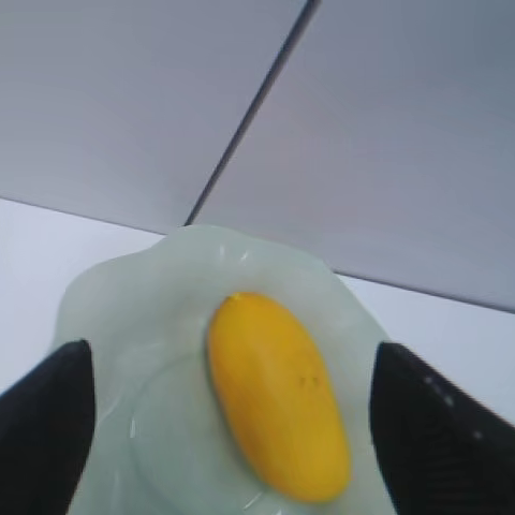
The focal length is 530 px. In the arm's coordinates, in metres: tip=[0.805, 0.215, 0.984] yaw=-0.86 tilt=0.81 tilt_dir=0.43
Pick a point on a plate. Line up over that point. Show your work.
Plate: pixel (163, 458)
Where the gripper would land: (123, 434)
Error right in the image ≈ 0.024 m
Error up in the image ≈ -0.012 m
Image right, in the arm's axes = (cos(yaw), sin(yaw)) = (cos(-0.86), sin(-0.86)) = (0.652, -0.758)
Image up, in the arm's axes = (-sin(yaw), cos(yaw)) = (0.758, 0.652)
Move = error right * image right + error up * image up = 0.024 * (0.652, -0.758) + (-0.012) * (0.758, 0.652) = (0.007, -0.026) m
Target = tip + move = (0.805, 0.215) + (0.007, -0.026) = (0.812, 0.189) m
Length of the move = sqrt(0.007^2 + (-0.026)^2) = 0.027 m
Lined up already (within 0.02 m)? 0.027 >= 0.02, so no
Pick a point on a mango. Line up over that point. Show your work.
Mango: pixel (268, 370)
Where the gripper would land: (123, 434)
Error right in the image ≈ 0.068 m
Error up in the image ≈ 0.031 m
Image right, in the arm's axes = (cos(yaw), sin(yaw)) = (cos(-0.86), sin(-0.86)) = (0.652, -0.758)
Image up, in the arm's axes = (-sin(yaw), cos(yaw)) = (0.758, 0.652)
Move = error right * image right + error up * image up = 0.068 * (0.652, -0.758) + 0.031 * (0.758, 0.652) = (0.068, -0.031) m
Target = tip + move = (0.805, 0.215) + (0.068, -0.031) = (0.873, 0.184) m
Length of the move = sqrt(0.068^2 + (-0.031)^2) = 0.075 m
Lined up already (within 0.02 m)? 0.075 >= 0.02, so no
